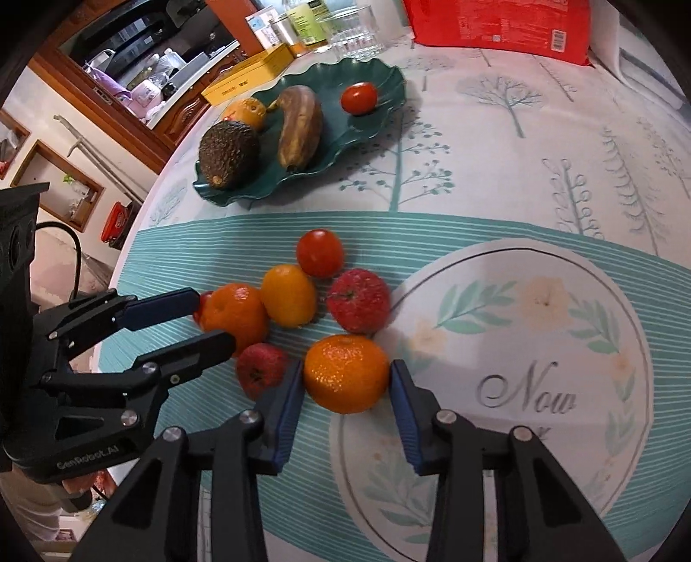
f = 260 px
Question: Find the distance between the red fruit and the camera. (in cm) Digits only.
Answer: 12.4

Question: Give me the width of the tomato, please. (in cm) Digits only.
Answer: 2.8

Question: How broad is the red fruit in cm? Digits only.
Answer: 3.3

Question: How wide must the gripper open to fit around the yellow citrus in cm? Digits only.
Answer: 3.1

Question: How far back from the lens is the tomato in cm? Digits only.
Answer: 14.5

